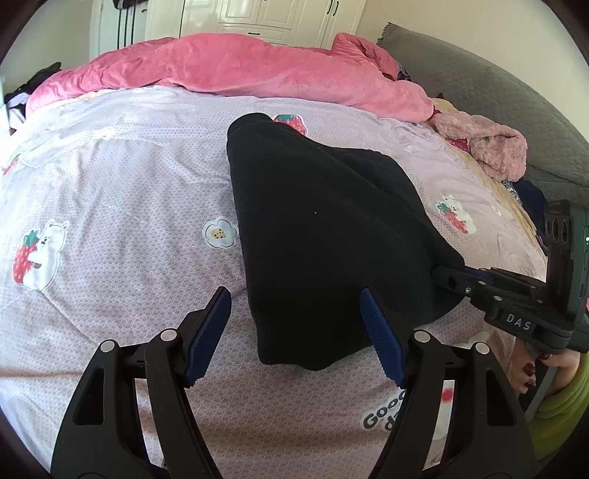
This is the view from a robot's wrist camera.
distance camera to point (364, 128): 16 in
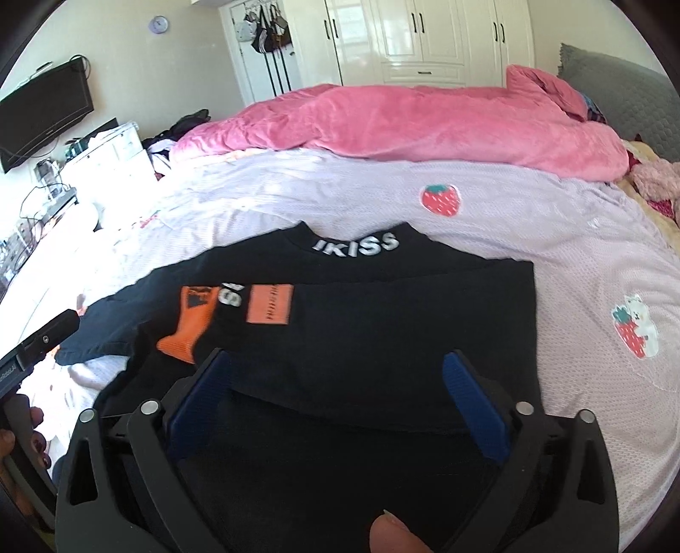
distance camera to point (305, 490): 5 in
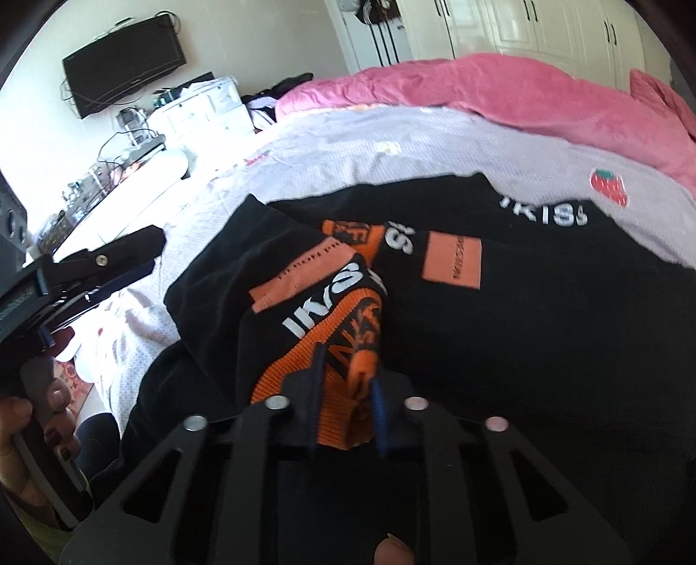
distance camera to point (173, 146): 42 in
